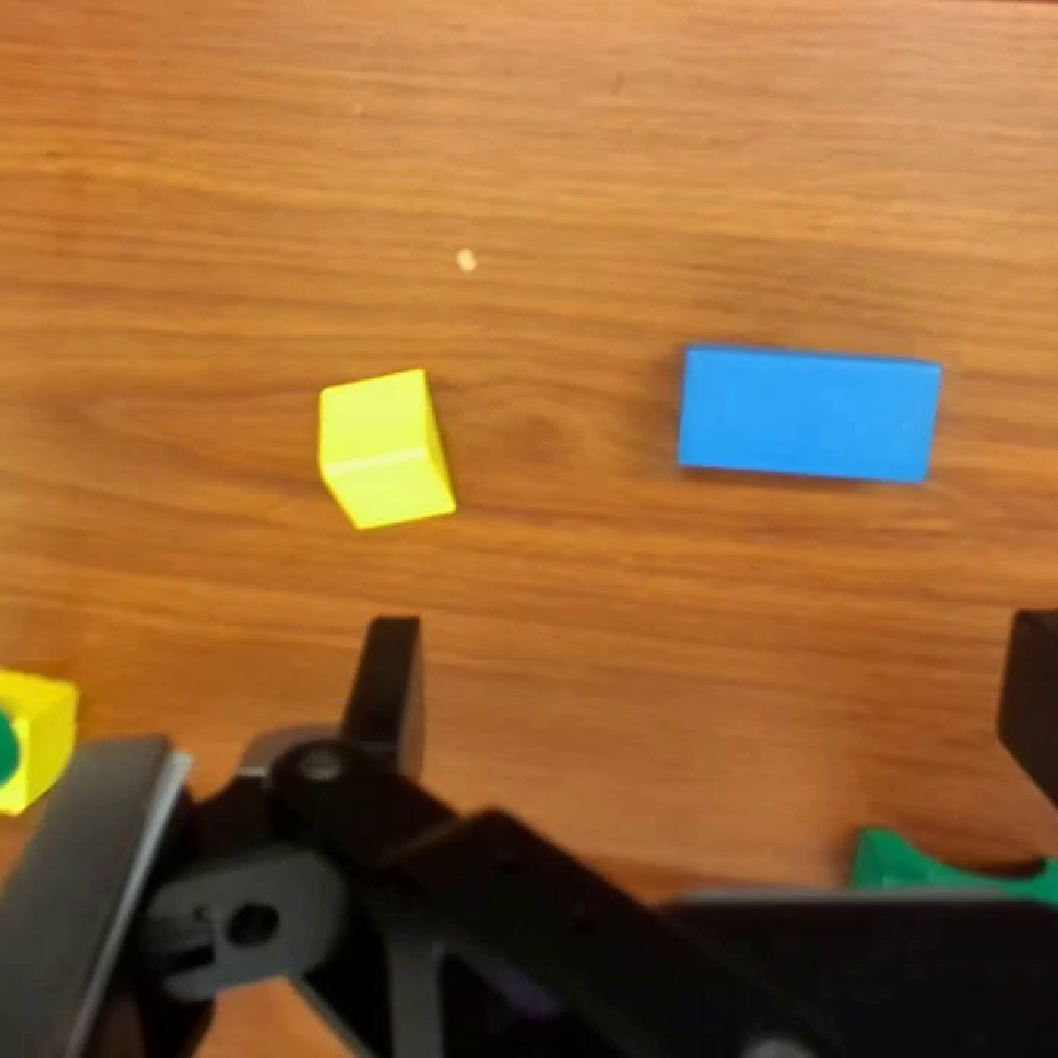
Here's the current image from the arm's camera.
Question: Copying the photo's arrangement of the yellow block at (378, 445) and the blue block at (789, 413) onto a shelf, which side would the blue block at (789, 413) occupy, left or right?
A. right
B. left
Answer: A

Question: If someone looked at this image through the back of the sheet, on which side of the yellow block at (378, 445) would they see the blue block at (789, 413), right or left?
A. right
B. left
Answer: B

